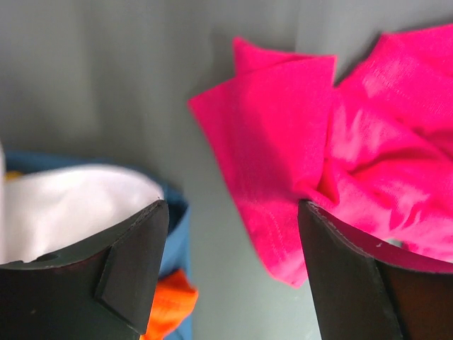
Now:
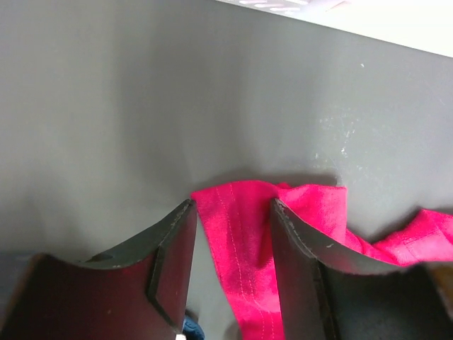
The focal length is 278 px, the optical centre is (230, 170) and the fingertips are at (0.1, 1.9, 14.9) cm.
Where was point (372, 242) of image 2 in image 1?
[338, 82]
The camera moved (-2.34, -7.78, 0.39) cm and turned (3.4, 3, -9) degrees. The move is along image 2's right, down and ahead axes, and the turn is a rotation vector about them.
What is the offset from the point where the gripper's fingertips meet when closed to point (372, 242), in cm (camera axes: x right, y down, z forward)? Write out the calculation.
Match in image 1: (338, 82)
Lens distortion: small
Corrected for the turn = (338, 82) rotated by (-3.4, -3, 9) degrees = (331, 117)
Parallax in y = 117 - 242 = -125 px
Pixels from centre = 117 - 170 = -53 px
Depth = (focal length * move down - pixels from centre * move ahead) / parallax = (278 * (-7.78) - (-53) * 0.39) / (-125) = (-2162.84 - (-20.67)) / (-125) = -2142.17 / (-125) = 17.1 cm
Right of the camera ~ 8.9 cm
Down from the camera ~ 4.5 cm
From the fingertips = (right, down, depth) - fingertips = (8.9, 4.5, 17.1) - (0.1, 1.9, 14.9) = (8.8, 2.6, 2.2) cm
Would closing now pinch that exact spot? no
